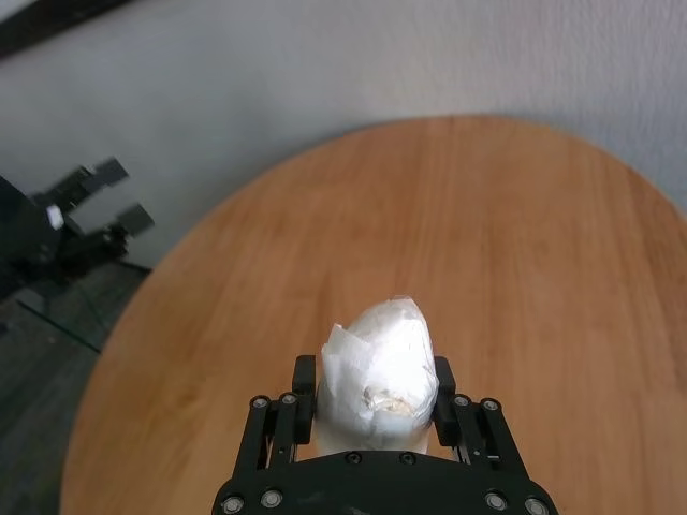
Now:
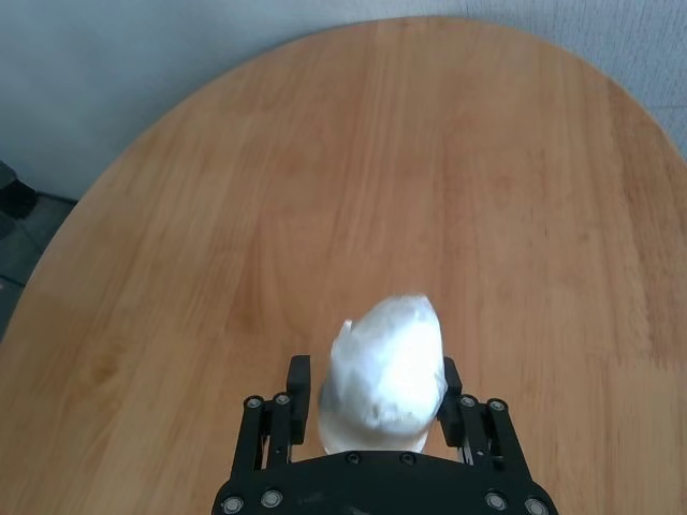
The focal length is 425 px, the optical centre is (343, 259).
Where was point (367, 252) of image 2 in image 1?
[424, 301]
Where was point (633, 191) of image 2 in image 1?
[653, 255]
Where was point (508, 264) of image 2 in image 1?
[548, 312]
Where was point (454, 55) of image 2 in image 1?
[496, 145]
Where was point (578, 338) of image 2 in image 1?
[611, 373]
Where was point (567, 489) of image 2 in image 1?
[608, 500]
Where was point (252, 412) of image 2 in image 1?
on the gripper
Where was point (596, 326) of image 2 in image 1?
[627, 363]
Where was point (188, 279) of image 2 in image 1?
[264, 321]
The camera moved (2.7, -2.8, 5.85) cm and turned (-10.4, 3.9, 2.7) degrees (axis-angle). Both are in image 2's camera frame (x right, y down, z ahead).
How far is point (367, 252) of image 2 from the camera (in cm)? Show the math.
Match in image 1: (424, 301)
Lens distortion: small
Corrected for the turn = (424, 301) rotated by (10.4, -3.9, -2.7) degrees = (394, 220)
Disparity in y = 220 - 252 = -32 px
Pixels from centre = 220 - 259 = -39 px
Depth = (focal length · move down - pixels from centre · move ahead) / disparity = (425 · (-2.8) - (-39) · 5.85) / (-32) = (-1190 - (-228.15)) / (-32) = -961.85 / (-32) = 30.1 cm
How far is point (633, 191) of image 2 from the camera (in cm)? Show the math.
Match in image 1: (653, 255)
Lens distortion: small
Corrected for the turn = (653, 255) rotated by (10.4, -3.9, -2.7) degrees = (614, 165)
Disparity in y = 165 - 191 = -26 px
Pixels from centre = 165 - 259 = -94 px
Depth = (focal length · move down - pixels from centre · move ahead) / disparity = (425 · (-2.8) - (-94) · 5.85) / (-26) = (-1190 - (-549.9)) / (-26) = -640.1 / (-26) = 24.6 cm
